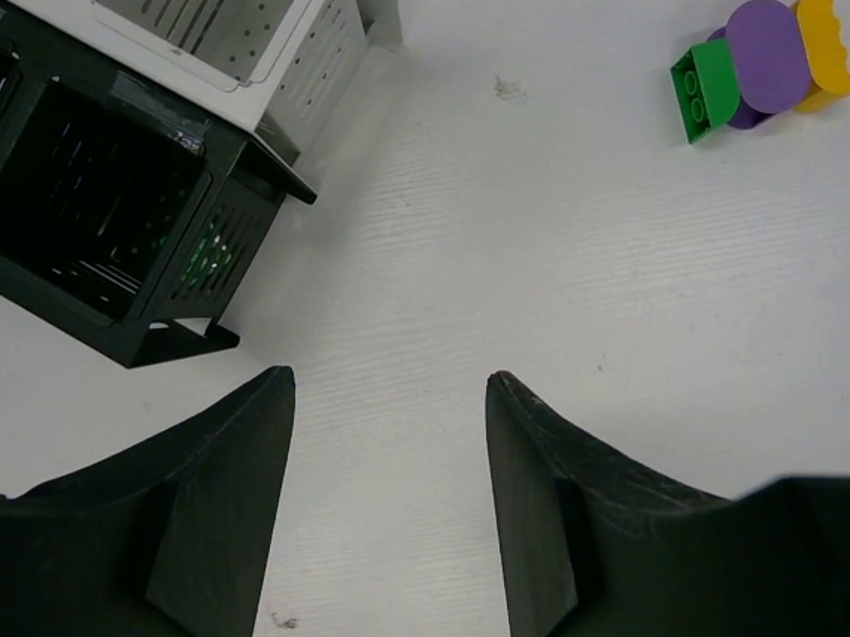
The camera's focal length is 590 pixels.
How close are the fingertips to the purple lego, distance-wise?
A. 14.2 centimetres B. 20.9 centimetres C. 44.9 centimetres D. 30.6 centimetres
D.
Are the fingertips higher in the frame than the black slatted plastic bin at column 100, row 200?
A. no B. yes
A.
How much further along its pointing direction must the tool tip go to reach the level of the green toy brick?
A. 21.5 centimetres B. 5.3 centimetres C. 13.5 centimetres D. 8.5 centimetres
A.
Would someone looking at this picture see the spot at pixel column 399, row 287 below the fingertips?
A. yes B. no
B.
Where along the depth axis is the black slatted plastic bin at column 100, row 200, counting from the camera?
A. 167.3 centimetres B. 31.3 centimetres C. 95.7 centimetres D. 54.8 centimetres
B.
